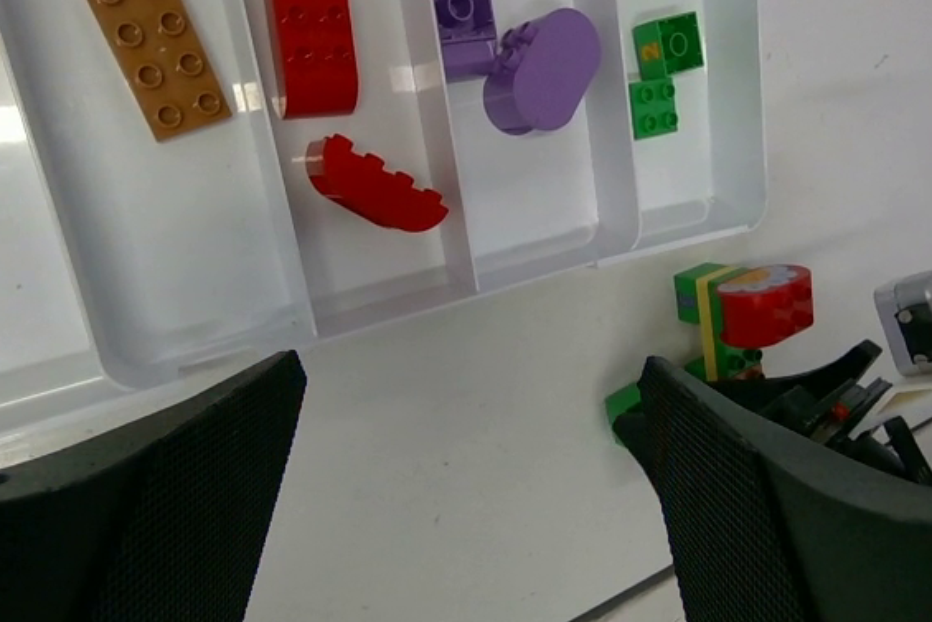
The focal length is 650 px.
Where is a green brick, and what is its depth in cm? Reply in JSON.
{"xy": [652, 98], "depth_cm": 36.2}
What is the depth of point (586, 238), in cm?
37.7
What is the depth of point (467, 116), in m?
0.330
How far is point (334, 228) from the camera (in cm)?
30.4
